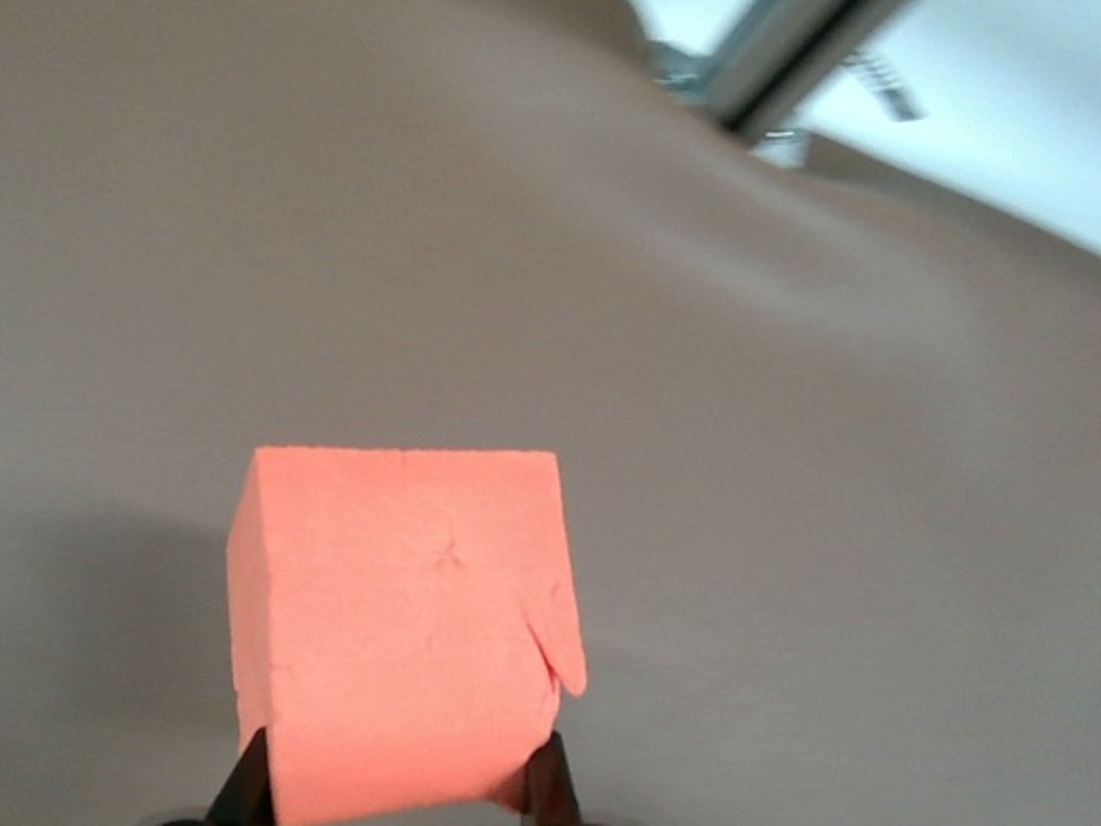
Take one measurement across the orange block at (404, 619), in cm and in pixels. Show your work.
Physical size: about 5.9 cm
Edge pixels: (390, 450), (421, 805)
Size in pixels = sqrt((421 - 390)^2 + (805 - 450)^2) = 356 px
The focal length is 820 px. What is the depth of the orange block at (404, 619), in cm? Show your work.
Distance from the camera = focal length * physical size / size in pixels = 820 * 5.9 / 356 = 13.6 cm
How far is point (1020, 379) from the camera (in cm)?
39.8
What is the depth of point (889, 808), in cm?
33.3
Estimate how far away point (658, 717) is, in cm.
31.3
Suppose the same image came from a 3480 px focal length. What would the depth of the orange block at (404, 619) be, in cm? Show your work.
Distance from the camera = focal length * physical size / size in pixels = 3480 * 5.9 / 356 = 57.7 cm
